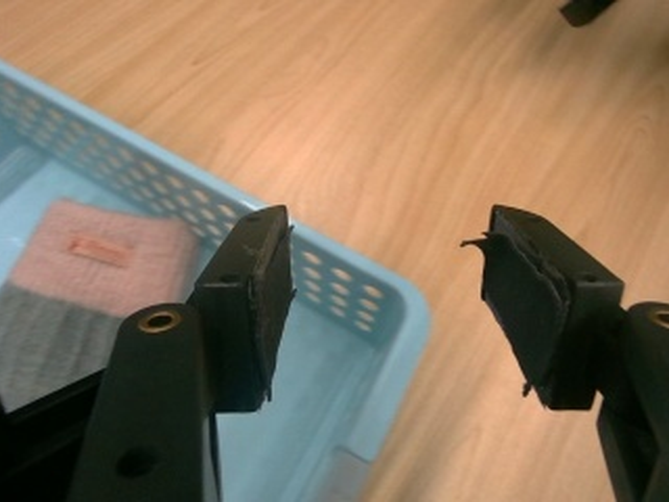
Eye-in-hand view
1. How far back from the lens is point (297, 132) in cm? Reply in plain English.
31.2 centimetres from the camera.
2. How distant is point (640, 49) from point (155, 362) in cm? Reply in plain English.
About 43.9 centimetres apart.
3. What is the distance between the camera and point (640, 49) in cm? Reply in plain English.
Approximately 35.4 centimetres.
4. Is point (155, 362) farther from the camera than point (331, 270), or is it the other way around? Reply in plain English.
Point (331, 270) is the farther one.
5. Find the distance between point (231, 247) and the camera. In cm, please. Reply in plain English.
9.0 centimetres, roughly.
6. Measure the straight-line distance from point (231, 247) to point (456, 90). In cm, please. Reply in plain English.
Around 29.0 centimetres, point to point.
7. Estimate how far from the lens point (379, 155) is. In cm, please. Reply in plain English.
Looks like 30.4 centimetres.
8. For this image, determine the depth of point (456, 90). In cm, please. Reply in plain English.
Close to 33.1 centimetres.
